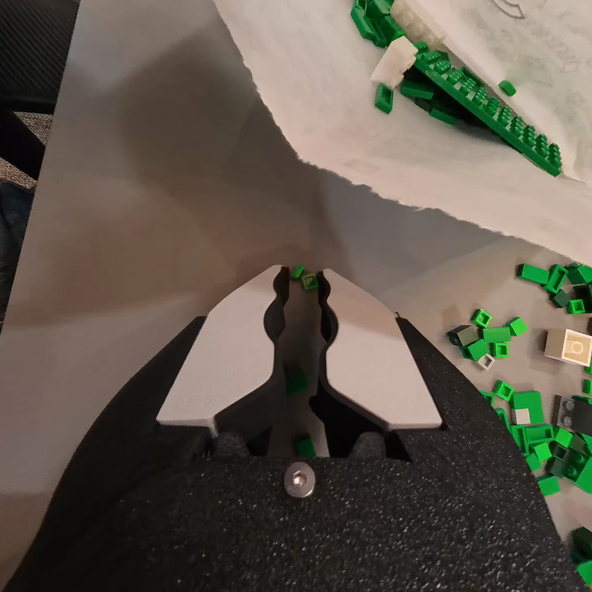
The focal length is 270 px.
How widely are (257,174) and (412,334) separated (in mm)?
117

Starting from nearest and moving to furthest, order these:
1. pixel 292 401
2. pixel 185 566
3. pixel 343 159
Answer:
pixel 185 566
pixel 343 159
pixel 292 401

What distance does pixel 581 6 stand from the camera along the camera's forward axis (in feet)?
0.23

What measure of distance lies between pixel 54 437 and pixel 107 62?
196 mm

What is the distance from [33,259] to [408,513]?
184 mm

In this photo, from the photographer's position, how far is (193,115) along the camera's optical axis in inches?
5.90

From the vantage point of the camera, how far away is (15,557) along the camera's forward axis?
128 millimetres

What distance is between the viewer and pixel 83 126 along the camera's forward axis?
146 millimetres

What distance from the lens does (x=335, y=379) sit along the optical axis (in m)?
0.07

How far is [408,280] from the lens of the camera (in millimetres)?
150

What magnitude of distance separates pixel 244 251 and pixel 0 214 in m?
0.26

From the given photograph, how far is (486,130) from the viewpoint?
8.4 cm

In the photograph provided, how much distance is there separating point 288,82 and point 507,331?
15.9cm

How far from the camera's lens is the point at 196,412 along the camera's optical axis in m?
0.07

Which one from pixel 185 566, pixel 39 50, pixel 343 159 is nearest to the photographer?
pixel 185 566

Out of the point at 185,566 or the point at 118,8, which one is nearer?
the point at 185,566

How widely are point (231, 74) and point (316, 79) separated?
111 millimetres

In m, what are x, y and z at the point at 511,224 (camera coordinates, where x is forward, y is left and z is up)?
(0.074, -0.061, 0.020)

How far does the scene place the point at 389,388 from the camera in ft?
0.23

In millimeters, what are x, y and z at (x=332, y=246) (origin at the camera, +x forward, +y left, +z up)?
(149, -20, 27)

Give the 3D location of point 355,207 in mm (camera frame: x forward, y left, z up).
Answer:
(151, -34, 50)

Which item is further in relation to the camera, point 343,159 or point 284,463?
point 343,159
